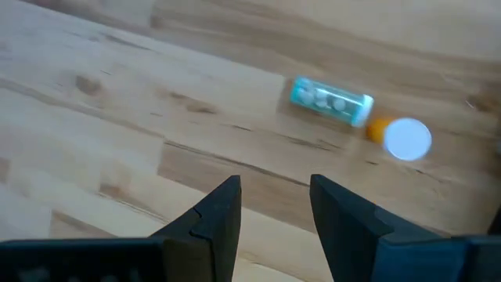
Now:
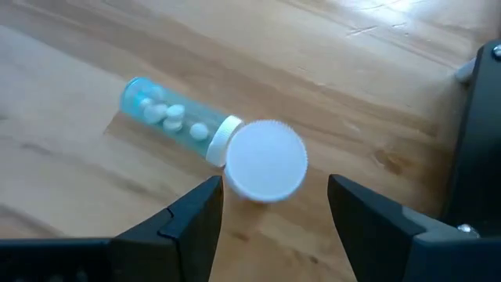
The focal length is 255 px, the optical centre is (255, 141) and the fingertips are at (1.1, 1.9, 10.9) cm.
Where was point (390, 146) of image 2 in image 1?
[482, 91]
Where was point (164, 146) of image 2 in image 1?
[316, 116]
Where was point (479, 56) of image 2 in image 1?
out of view
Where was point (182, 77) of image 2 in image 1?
[317, 65]
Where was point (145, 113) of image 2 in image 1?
[302, 99]
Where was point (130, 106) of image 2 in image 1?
[293, 97]
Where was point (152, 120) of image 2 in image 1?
[307, 102]
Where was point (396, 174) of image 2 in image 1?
[485, 112]
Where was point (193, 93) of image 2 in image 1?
[328, 76]
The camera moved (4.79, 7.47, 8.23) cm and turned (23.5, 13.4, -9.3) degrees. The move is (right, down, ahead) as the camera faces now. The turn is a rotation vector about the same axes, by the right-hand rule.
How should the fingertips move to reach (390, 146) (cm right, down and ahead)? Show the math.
In image 1: (482, 91)
Lens distortion: small
Without the rotation = (482, 91) rotated by (-23.5, -13.4, 9.3) degrees = (393, 225)
Shift in y = 225 - 146 = 79 px
Pixels from centre = 225 - 141 = 84 px
Depth = (focal length · move down - pixels from centre · move ahead) / shift = (255 · 7.47 - 84 · 8.23) / 79 = (1904.85 - 691.32) / 79 = 1213.53 / 79 = 15.4 cm
Right of the camera = (x - centre x) · depth / focal length = (390 - 255) · 15.4 / 255 = 8.2 cm
Down from the camera = (y - centre y) · depth / focal length = (146 - 141) · 15.4 / 255 = 0.3 cm
Offset = (right, down, depth) - fingertips = (8.2, 0.3, 15.4) - (1.1, 1.9, 10.9) = (7.1, -1.6, 4.5) cm
Between the fingers? no
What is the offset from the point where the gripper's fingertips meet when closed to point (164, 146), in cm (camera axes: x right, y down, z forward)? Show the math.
In image 1: (316, 116)
Lens distortion: small
Without the rotation = (316, 116) rotated by (-23.5, -13.4, 9.3) degrees = (251, 228)
Shift in x = 251 - 164 = 87 px
Pixels from centre = 251 - 255 = -4 px
Depth = (focal length · move right - pixels from centre · move ahead) / shift = (255 · 4.79 - (-4) · 8.23) / 87 = (1221.45 - (-32.92)) / 87 = 1254.37 / 87 = 14.4 cm
Right of the camera = (x - centre x) · depth / focal length = (164 - 255) · 14.4 / 255 = -5.1 cm
Down from the camera = (y - centre y) · depth / focal length = (146 - 141) · 14.4 / 255 = 0.3 cm
Offset = (right, down, depth) - fingertips = (-5.1, 0.3, 14.4) - (1.1, 1.9, 10.9) = (-6.2, -1.6, 3.5) cm
Between the fingers? no
